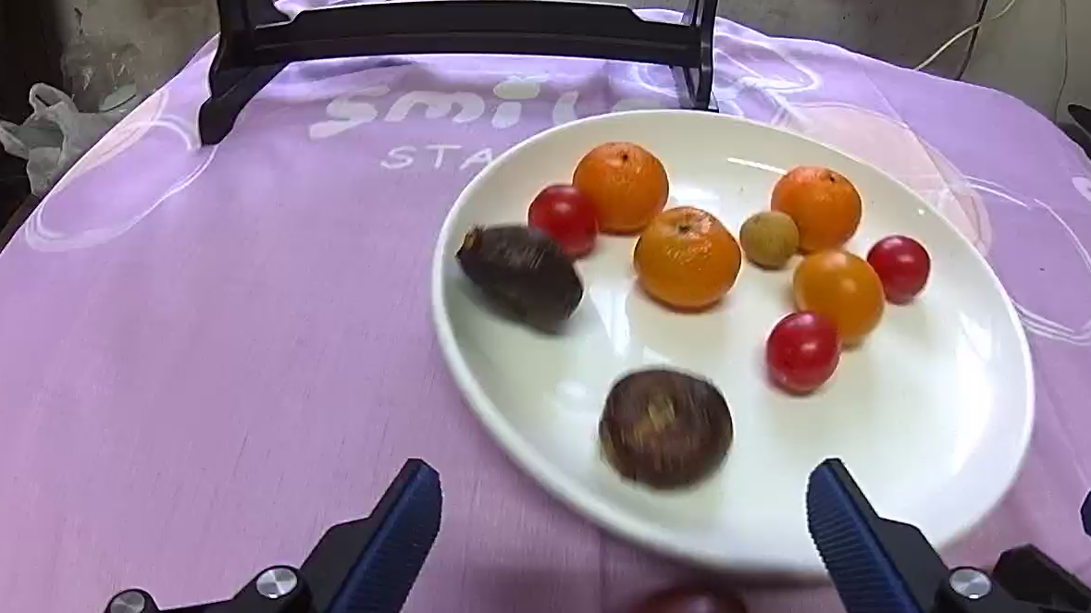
Considering only width, is the dark wrinkled fruit seen at (663, 424) too wide to pass between fingers opened to 9.1 cm? Reply YES or NO.
=> NO
From the camera's view, does the white plate seen at (925, 412) sit to the right or to the left of the purple cloth seen at (195, 370)?
=> right
Toward which side of the frame must the dark wrinkled fruit seen at (663, 424) be moved to get to the purple cloth seen at (195, 370)? Say left or right.
=> left
In the picture, is the small red tomato seen at (802, 349) further left or further right than the purple cloth seen at (195, 370)?
=> right
